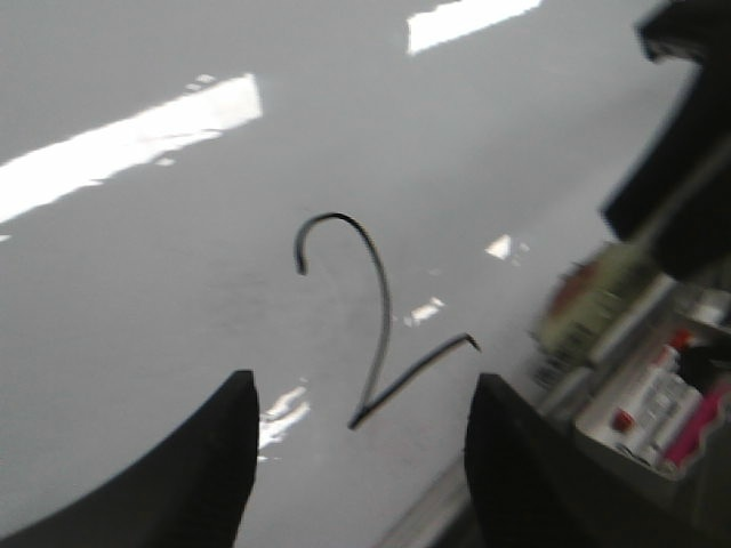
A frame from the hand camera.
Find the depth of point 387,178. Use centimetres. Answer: 32.2 centimetres
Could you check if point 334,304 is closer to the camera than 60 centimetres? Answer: yes
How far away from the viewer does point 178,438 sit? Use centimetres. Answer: 8.4 centimetres
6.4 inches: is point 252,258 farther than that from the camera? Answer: yes
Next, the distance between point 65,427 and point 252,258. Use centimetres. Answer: 10.2 centimetres
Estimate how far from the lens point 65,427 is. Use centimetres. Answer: 21.4 centimetres
